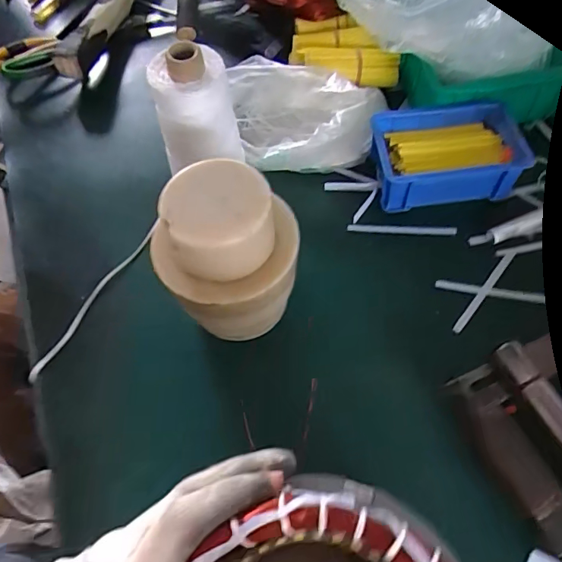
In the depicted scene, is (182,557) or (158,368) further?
(158,368)

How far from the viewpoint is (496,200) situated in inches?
19.19

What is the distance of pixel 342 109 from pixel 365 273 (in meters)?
0.168

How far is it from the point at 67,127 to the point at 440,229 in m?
0.457

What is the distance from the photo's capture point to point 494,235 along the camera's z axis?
1.536ft

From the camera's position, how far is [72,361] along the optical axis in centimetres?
46.3

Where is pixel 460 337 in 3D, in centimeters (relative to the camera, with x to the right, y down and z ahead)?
(16.1, 5.1, 42.9)

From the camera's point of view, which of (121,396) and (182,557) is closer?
(182,557)

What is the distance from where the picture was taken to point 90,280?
1.611ft

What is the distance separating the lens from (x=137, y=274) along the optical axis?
0.483 meters

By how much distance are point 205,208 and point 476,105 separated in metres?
0.322

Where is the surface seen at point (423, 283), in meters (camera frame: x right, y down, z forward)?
(0.137, 0.003, 0.460)

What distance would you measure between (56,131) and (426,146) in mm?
440

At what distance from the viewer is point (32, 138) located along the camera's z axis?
596 mm

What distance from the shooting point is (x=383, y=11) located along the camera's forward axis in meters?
0.410

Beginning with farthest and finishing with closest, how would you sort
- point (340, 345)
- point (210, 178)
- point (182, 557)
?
point (340, 345), point (210, 178), point (182, 557)

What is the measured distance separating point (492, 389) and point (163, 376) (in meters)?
0.306

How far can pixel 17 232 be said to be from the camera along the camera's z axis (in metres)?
0.533

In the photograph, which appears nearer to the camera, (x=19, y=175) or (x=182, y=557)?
(x=182, y=557)

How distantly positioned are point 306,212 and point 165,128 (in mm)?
174

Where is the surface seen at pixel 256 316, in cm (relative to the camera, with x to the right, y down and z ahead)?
(-2.0, 2.8, 38.4)

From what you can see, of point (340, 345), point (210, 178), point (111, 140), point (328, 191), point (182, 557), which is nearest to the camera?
point (182, 557)

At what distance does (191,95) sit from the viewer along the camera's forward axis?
38.7cm
